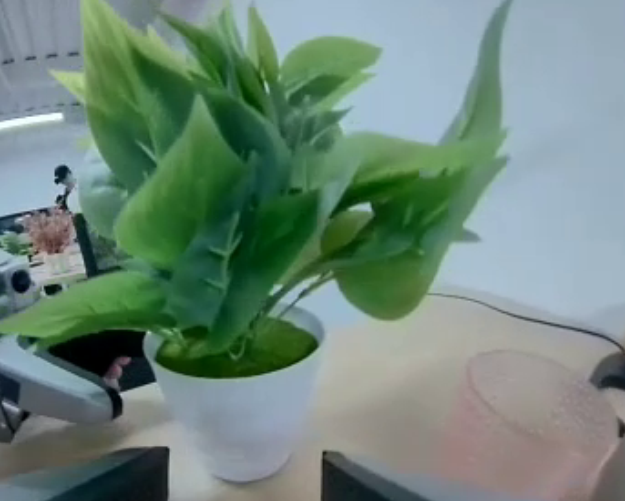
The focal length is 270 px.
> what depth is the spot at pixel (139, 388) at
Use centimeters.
21.0 cm.
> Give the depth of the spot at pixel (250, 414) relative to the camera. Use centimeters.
11.4 cm.
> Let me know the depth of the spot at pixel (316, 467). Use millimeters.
149 mm.
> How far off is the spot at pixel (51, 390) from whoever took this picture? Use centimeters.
8.8 cm.
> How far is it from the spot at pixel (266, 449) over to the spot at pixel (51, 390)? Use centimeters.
12.6 cm.
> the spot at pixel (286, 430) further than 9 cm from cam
Yes.
